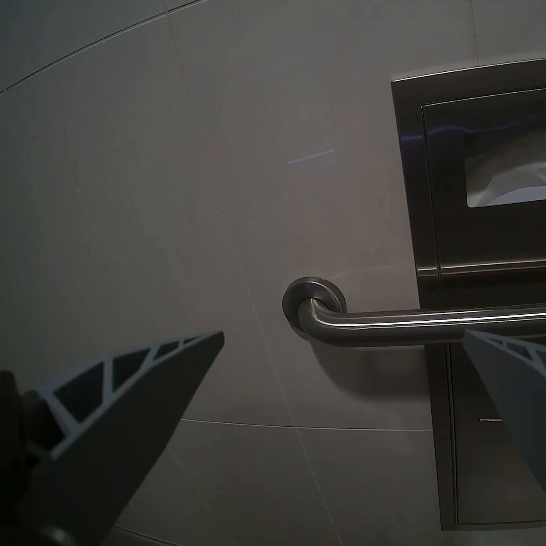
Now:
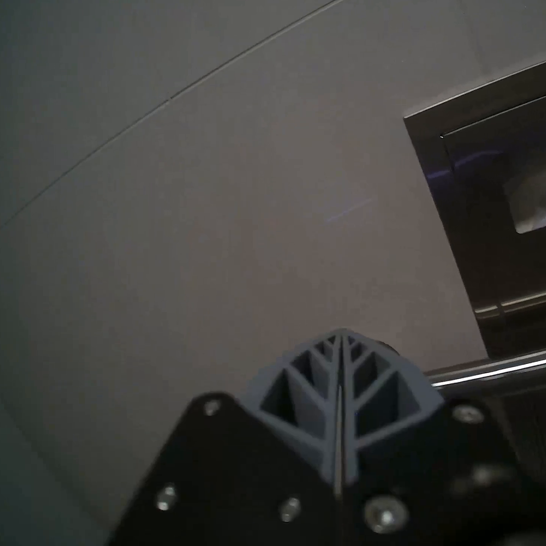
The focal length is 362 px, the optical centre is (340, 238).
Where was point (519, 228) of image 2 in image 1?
[470, 202]
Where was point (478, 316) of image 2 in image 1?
[419, 274]
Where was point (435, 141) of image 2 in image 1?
[415, 109]
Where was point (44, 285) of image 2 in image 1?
[0, 178]
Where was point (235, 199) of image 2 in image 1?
[215, 123]
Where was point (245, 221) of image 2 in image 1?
[220, 147]
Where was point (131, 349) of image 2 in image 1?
[82, 254]
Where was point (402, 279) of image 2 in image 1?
[359, 229]
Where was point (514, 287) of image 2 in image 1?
[455, 253]
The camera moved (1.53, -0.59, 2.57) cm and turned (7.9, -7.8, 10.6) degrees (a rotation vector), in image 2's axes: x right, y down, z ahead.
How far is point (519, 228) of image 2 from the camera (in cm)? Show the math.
In image 1: (470, 202)
Lens distortion: small
With the camera's turn undone = (470, 202) rotated by (-7.9, 7.8, -10.6) degrees = (522, 222)
Parallax in y = 222 − 228 = -6 px, too small to triangulate
Depth by eye ≈ 32.6 cm
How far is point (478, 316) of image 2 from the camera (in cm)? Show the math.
In image 1: (419, 274)
Lens distortion: small
With the camera's turn undone = (419, 274) rotated by (-7.9, 7.8, -10.6) degrees = (485, 307)
Parallax in y = 307 − 316 = -9 px, too small to triangulate
Depth by eye ≈ 35.6 cm
